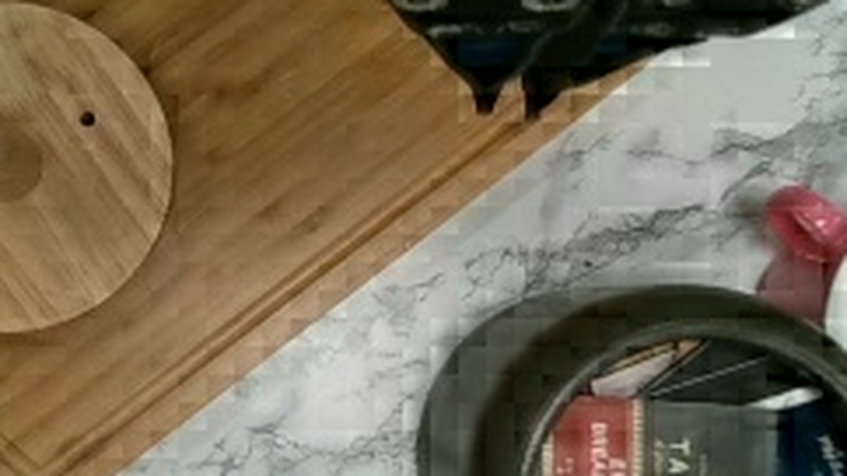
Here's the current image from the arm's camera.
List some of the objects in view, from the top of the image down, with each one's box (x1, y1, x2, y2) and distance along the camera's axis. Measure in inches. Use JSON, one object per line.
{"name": "tea bag packet", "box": [588, 340, 700, 399], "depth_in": 15.8}
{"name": "tea bag packet", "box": [637, 340, 802, 406], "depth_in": 15.7}

